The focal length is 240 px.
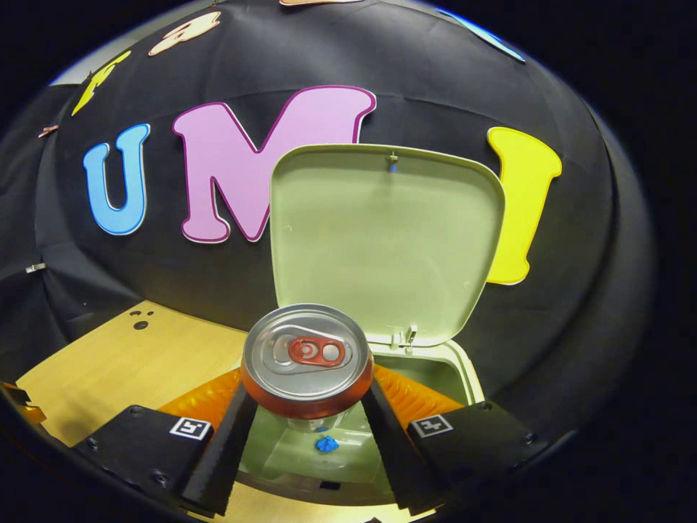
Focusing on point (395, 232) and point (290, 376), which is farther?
point (395, 232)

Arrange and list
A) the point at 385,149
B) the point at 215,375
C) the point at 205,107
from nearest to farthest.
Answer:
the point at 385,149 < the point at 205,107 < the point at 215,375

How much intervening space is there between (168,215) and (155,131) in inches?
8.43

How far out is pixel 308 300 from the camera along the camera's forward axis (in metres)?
0.209

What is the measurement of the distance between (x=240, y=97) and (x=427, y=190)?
329 millimetres

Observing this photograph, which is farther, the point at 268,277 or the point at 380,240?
the point at 268,277

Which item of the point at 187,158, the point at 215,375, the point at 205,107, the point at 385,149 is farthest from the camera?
the point at 215,375

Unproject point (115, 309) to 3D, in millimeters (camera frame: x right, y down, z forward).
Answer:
(-918, 218, 557)

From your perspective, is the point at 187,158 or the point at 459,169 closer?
the point at 459,169

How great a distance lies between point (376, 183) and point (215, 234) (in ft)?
1.097

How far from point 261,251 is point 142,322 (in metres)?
0.584

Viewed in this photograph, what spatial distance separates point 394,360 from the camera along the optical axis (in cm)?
21.0

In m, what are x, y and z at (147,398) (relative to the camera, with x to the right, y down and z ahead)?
(-0.412, 0.341, 0.271)

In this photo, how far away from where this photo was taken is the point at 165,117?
9.92 inches

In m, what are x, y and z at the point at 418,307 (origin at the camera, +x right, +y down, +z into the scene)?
(0.063, 0.045, 0.197)

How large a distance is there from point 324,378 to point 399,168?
15.5 centimetres

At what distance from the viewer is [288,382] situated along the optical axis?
78mm

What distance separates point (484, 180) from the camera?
0.147 m

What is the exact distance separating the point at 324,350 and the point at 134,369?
62.2 centimetres

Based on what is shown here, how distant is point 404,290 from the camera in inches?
7.60

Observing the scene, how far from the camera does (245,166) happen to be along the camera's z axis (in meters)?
0.307

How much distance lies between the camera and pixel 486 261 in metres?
0.172

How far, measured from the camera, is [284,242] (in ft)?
0.624
